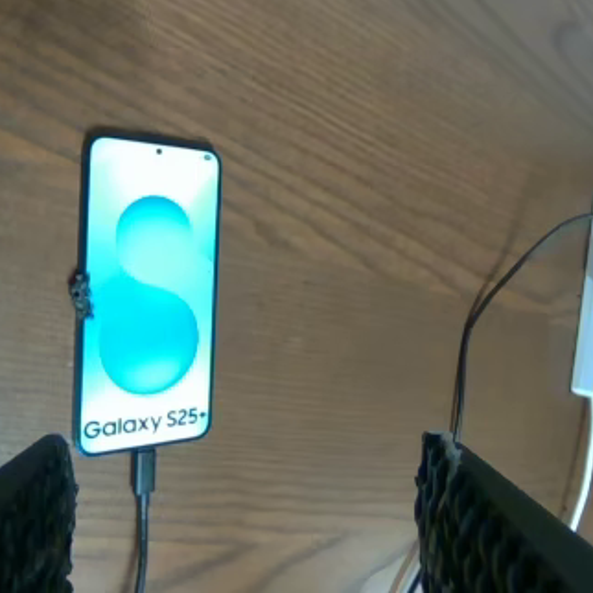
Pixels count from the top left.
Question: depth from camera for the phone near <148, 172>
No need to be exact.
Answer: Roughly 12 in from the viewpoint.

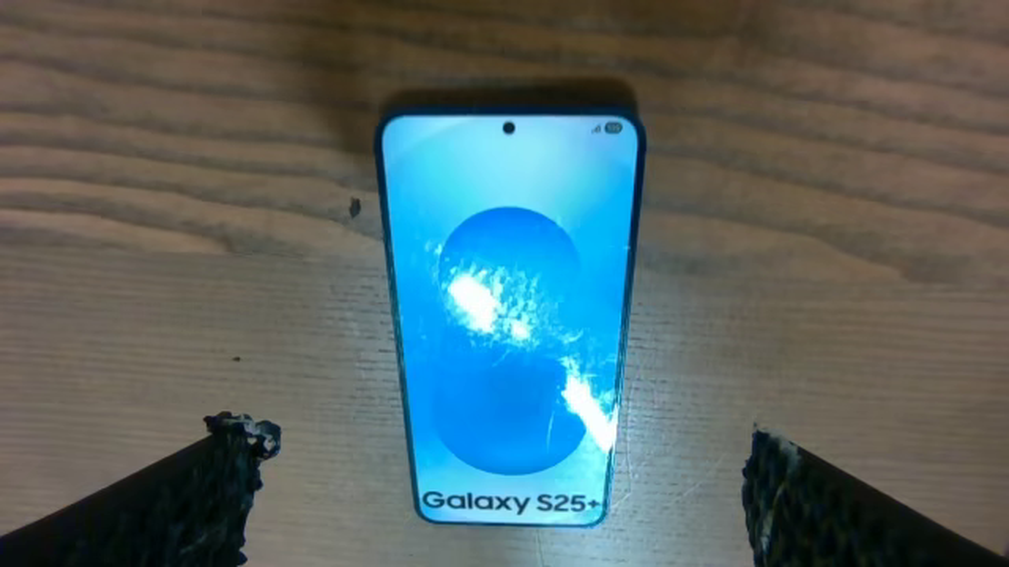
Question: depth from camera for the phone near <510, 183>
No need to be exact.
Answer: Roughly 6 in from the viewpoint.

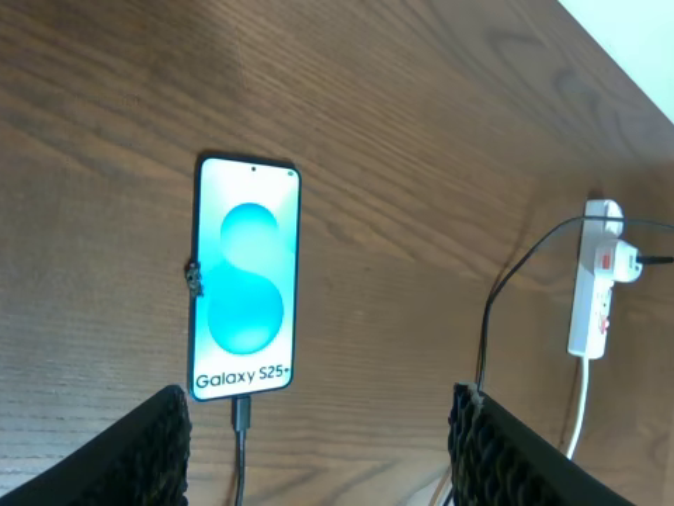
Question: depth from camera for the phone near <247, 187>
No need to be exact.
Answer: Roughly 12 in from the viewpoint.

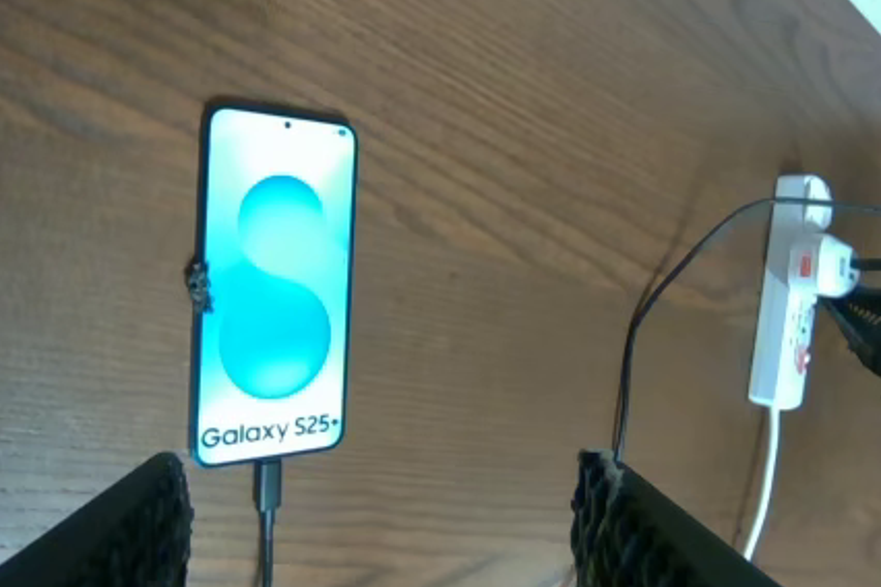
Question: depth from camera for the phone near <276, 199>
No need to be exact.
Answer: Roughly 12 in from the viewpoint.

